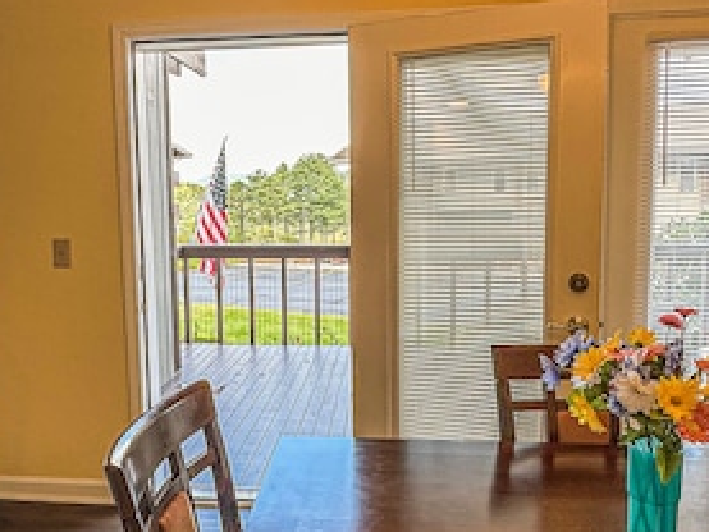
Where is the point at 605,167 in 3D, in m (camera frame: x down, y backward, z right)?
(-0.32, -2.40, 0.81)

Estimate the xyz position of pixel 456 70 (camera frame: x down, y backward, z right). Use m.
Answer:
(-0.67, -2.46, 0.34)

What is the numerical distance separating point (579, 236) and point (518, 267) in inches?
8.8

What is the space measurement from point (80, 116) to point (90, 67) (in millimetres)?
195

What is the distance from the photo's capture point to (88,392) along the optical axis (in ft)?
9.45

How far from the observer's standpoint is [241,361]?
547 centimetres

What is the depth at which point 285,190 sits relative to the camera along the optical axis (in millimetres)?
6460

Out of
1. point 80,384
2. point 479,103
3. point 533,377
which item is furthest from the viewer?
point 80,384

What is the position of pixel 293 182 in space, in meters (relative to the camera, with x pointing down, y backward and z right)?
(-0.76, -6.45, -0.59)

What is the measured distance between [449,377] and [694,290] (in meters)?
0.93

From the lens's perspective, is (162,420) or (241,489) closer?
(162,420)

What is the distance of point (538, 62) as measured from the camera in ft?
7.76

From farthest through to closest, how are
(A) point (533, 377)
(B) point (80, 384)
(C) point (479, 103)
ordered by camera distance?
(B) point (80, 384), (C) point (479, 103), (A) point (533, 377)

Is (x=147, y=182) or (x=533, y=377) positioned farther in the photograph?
(x=147, y=182)

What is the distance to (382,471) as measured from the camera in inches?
60.7

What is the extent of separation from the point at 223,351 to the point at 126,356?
296cm

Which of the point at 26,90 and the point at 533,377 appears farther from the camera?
the point at 26,90

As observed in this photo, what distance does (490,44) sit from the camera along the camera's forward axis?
2.38 meters

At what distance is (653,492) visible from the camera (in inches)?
47.4

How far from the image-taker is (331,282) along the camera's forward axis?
5.82 m

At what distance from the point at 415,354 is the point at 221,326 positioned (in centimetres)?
361

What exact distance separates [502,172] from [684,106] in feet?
2.28

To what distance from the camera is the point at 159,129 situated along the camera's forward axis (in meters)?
3.37
